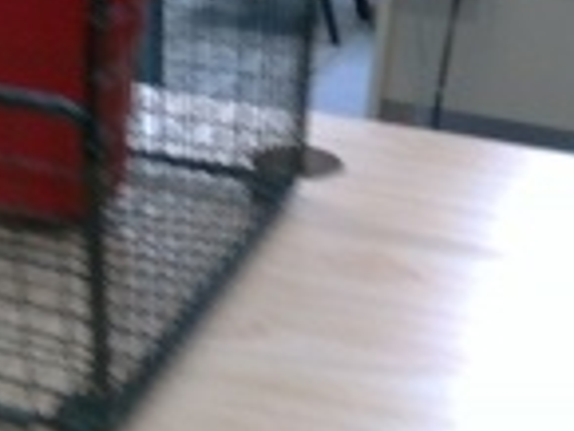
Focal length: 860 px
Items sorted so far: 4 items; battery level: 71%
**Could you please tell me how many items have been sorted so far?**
So far, 4 items have been sorted.

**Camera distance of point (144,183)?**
Looks like 40.9 centimeters.

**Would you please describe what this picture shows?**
A dark wire mesh container with something red in or behind it stands on a pale wood-grain table, with a dark round piece on the tabletop near its corner.

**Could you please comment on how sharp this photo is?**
The photo is quite blurry, with soft edges throughout.

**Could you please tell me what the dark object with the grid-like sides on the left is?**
A wire mesh basket or holder

